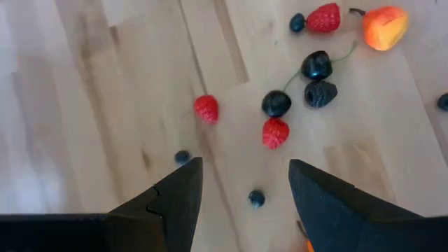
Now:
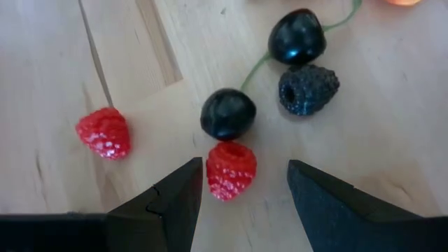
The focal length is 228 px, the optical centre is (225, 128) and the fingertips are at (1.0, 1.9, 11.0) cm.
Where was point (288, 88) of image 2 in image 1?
[310, 93]
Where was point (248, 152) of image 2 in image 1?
[285, 125]
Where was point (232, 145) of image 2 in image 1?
[277, 120]
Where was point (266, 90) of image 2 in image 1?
[297, 91]
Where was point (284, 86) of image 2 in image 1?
[307, 91]
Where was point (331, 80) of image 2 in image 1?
[333, 90]
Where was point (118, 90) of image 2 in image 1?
[211, 83]
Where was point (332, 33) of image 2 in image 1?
[337, 63]
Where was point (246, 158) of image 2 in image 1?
[284, 127]
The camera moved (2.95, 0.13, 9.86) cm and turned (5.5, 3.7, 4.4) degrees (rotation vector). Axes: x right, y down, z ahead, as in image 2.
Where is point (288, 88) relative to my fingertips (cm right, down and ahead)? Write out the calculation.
Same point in image 1: (310, 93)
Lens distortion: small
Corrected for the turn = (310, 93) rotated by (-5.5, -3.7, -4.4) degrees = (291, 110)
Shift in y = 110 − 88 = 22 px
Pixels from centre = 110 − 128 = -18 px
Depth = (focal length × move down − pixels from centre × move ahead) / shift = (228 × 0.13 − (-18) × 9.86) / 22 = (29.64 − (-177.48)) / 22 = 207.12 / 22 = 9.4 cm
Right of the camera = (x − centre x) × depth / focal length = (288 − 225) × 9.4 / 228 = 2.6 cm
Down from the camera = (y − centre y) × depth / focal length = (88 − 128) × 9.4 / 228 = -1.6 cm
Offset = (right, down, depth) − fingertips = (2.6, -1.6, 9.4) − (1.0, 1.9, 11.0) = (1.6, -3.5, -1.6) cm
If I closed now, would that point be between the fingertips? no
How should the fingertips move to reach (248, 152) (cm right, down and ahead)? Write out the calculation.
Same point in image 1: (285, 125)
Lens distortion: small
Corrected for the turn = (285, 125) rotated by (-5.5, -3.7, -4.4) degrees = (270, 143)
Shift in x = 270 − 248 = 22 px
Pixels from centre = 270 − 225 = 45 px
Depth = (focal length × move right − pixels from centre × move ahead) / shift = (228 × 2.95 − 45 × 9.86) / 22 = (672.6 − 443.7) / 22 = 228.9 / 22 = 10.4 cm
Right of the camera = (x − centre x) × depth / focal length = (248 − 225) × 10.4 / 228 = 1.0 cm
Down from the camera = (y − centre y) × depth / focal length = (152 − 128) × 10.4 / 228 = 1.1 cm
Offset = (right, down, depth) − fingertips = (1.0, 1.1, 10.4) − (1.0, 1.9, 11.0) = (0.0, -0.8, -0.6) cm
If I closed now, would that point be between the fingertips? yes
